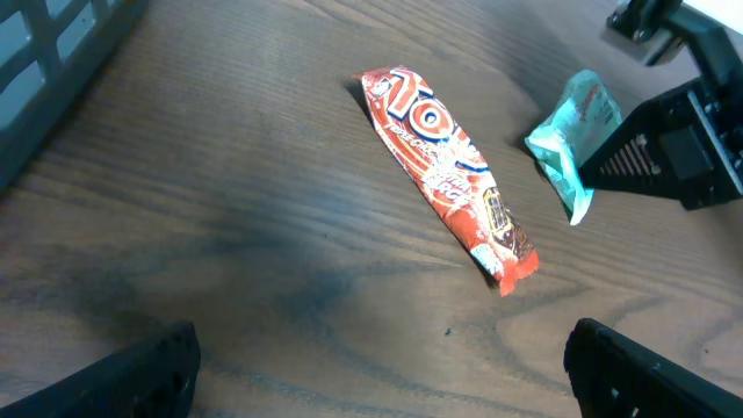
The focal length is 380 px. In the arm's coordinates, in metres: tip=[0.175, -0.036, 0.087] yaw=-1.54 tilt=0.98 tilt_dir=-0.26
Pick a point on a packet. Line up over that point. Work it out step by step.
Packet: at (571, 137)
Where the gripper would land: (290, 367)
Gap right in the picture ≈ 0.188 m
Gap up in the picture ≈ 0.163 m
Picture right, in the arm's axes = (cos(yaw), sin(yaw)) = (cos(-1.54), sin(-1.54)) = (0.031, -1.000)
Picture up, in the arm's axes = (-sin(yaw), cos(yaw)) = (1.000, 0.031)
Move = gap right · picture right + gap up · picture up = 0.188 · (0.031, -1.000) + 0.163 · (1.000, 0.031) = (0.169, -0.183) m
Target = tip + move = (0.175, -0.036) + (0.169, -0.183) = (0.344, -0.219) m
Distance to move = √(0.169² + (-0.183)²) = 0.249 m
Lined up before moving (within 0.02 m)? 0.249 ≥ 0.02, so no
